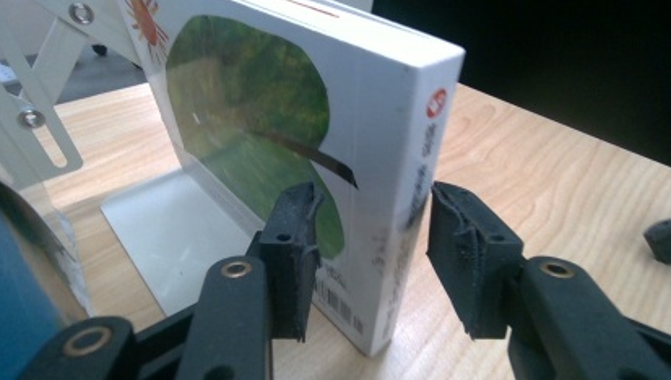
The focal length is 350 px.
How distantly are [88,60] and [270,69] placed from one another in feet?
7.495

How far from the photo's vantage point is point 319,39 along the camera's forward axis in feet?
0.251

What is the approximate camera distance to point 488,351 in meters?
0.157

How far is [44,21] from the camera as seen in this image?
1086 mm

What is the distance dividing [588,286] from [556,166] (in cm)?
24.5

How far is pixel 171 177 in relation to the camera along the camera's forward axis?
0.235 meters

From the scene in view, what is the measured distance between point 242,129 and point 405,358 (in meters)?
0.119

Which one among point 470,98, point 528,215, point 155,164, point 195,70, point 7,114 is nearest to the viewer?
point 195,70

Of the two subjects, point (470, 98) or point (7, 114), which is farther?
point (470, 98)

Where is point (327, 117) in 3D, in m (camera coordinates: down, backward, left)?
(-0.018, -0.086, 0.002)

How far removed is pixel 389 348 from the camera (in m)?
0.156

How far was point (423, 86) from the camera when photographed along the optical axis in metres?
0.066

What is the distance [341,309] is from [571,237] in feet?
0.518

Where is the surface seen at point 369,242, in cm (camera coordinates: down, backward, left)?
(1.4, -9.5, -0.9)

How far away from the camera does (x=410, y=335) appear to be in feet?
0.529

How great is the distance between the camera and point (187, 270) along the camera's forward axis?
18.1cm

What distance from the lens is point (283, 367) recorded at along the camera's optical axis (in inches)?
5.82

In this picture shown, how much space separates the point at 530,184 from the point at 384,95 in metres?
0.223

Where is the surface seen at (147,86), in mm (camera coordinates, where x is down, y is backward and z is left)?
(-100, -340, 182)

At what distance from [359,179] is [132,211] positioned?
0.583 ft

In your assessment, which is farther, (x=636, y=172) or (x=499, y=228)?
(x=636, y=172)

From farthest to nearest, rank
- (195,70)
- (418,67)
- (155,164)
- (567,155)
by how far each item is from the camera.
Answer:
(567,155) > (155,164) > (195,70) > (418,67)

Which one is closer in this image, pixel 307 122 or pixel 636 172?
pixel 307 122
